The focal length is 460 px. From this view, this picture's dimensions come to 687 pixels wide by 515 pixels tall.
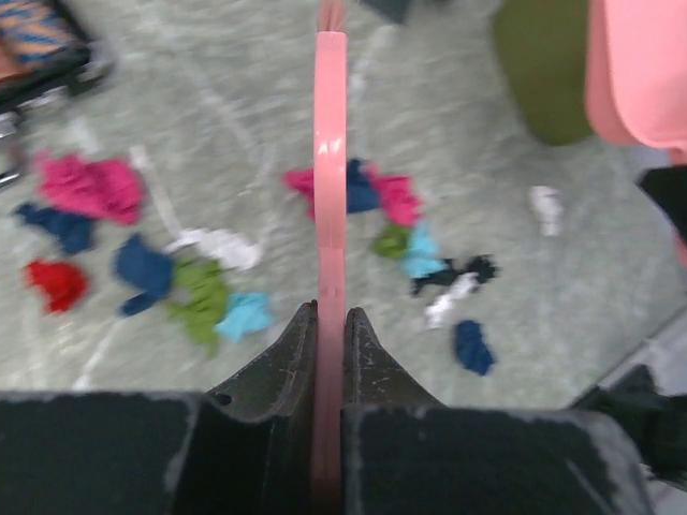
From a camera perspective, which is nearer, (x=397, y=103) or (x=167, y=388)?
(x=167, y=388)

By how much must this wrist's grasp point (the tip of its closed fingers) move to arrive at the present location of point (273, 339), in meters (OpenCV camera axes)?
(-0.061, 0.055, 0.270)

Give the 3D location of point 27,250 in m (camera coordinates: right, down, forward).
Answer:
(-0.243, -0.005, 0.360)

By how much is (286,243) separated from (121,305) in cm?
14.8

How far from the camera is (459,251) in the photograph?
1.665ft

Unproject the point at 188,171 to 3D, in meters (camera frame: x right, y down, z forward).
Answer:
(-0.137, -0.076, 0.413)

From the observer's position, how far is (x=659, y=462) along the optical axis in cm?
43.9

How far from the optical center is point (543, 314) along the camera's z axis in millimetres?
539

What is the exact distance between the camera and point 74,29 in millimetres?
360

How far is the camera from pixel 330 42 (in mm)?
123

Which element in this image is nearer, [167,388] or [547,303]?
[167,388]

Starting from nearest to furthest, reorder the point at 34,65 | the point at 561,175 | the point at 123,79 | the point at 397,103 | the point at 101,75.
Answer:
the point at 34,65, the point at 101,75, the point at 123,79, the point at 397,103, the point at 561,175

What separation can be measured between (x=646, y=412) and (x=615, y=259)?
0.20 m

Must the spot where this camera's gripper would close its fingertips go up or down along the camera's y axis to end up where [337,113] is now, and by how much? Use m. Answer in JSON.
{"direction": "up", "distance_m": 0.055}

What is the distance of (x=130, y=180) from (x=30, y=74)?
9.9 cm

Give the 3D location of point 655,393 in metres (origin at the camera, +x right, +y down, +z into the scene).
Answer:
(0.401, 0.174, 0.577)

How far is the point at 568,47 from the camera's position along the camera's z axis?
47.5 cm

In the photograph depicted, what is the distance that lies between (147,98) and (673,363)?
0.71 meters

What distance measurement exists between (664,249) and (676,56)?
0.43 m

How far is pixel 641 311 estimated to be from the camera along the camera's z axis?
602 mm

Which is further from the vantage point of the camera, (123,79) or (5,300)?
(123,79)

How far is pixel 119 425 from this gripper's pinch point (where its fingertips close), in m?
0.12

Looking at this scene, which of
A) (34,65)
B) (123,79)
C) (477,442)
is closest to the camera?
(477,442)

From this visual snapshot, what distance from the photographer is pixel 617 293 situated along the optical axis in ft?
1.94

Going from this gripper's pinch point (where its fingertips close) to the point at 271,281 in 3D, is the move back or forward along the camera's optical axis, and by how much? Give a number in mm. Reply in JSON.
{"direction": "forward", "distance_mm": 277}

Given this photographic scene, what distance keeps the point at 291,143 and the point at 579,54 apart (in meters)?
0.31

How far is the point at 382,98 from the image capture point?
500 millimetres
